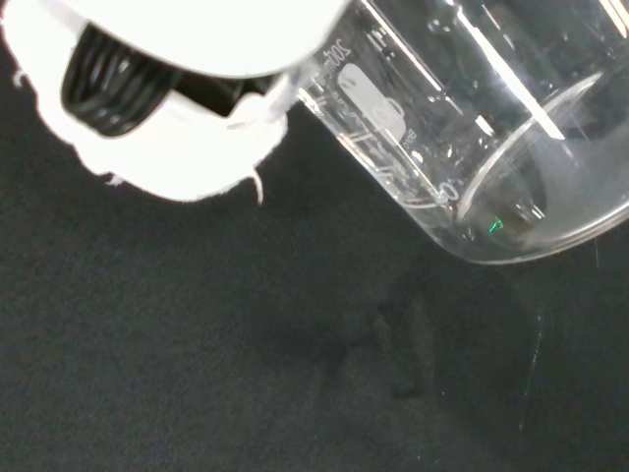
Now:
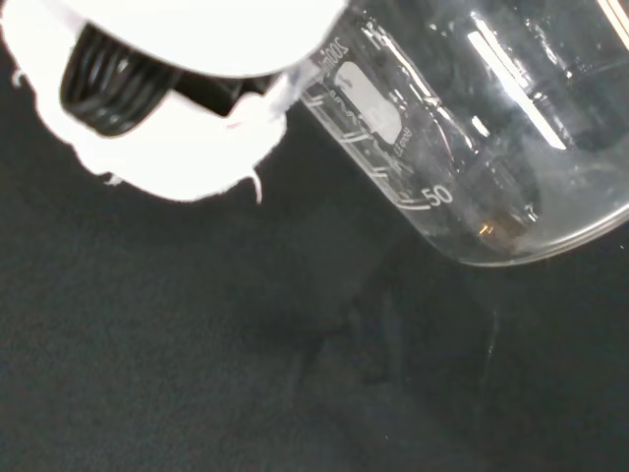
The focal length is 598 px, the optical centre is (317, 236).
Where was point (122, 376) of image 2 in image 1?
[125, 393]
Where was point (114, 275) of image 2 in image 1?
[115, 282]
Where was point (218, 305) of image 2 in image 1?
[230, 314]
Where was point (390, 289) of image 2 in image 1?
[420, 294]
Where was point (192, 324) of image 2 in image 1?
[201, 336]
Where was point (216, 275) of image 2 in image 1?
[227, 281]
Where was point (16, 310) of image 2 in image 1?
[8, 322]
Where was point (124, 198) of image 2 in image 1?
[124, 196]
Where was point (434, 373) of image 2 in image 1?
[471, 386]
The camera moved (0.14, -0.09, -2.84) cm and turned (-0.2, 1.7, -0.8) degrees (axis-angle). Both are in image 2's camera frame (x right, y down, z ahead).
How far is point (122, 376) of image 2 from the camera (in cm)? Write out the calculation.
In image 1: (125, 393)
Lens distortion: small
With the camera's turn undone = (125, 393) rotated by (0.2, -1.7, 0.8) degrees = (103, 390)
Disparity in x = 103 - 122 = -19 px
Pixels from centre = 103 - 317 = -214 px
Depth = (focal length · move right - pixels from centre · move ahead) / disparity = (598 · 0.14 - (-214) · (-2.84)) / (-19) = (83.72 - 607.76) / (-19) = -524.04 / (-19) = 27.6 cm
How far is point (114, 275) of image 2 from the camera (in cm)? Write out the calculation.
In image 1: (115, 282)
Lens distortion: small
With the camera's turn undone = (115, 282) rotated by (0.2, -1.7, 0.8) degrees = (94, 277)
Disparity in x = 94 - 114 = -20 px
Pixels from centre = 94 - 317 = -223 px
Depth = (focal length · move right - pixels from centre · move ahead) / disparity = (598 · 0.14 - (-223) · (-2.84)) / (-20) = (83.72 - 633.32) / (-20) = -549.6 / (-20) = 27.5 cm
